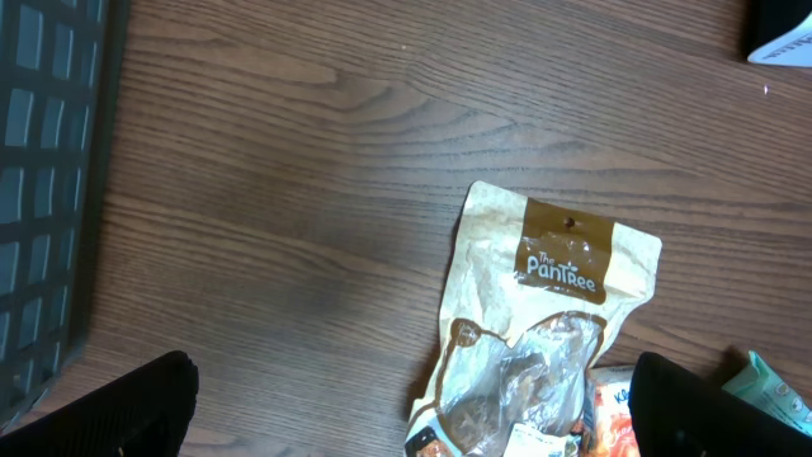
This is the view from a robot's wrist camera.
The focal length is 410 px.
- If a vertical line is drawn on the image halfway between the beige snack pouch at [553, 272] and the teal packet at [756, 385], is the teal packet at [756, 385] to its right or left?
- Right.
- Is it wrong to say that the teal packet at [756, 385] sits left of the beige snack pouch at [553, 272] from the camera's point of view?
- Yes.
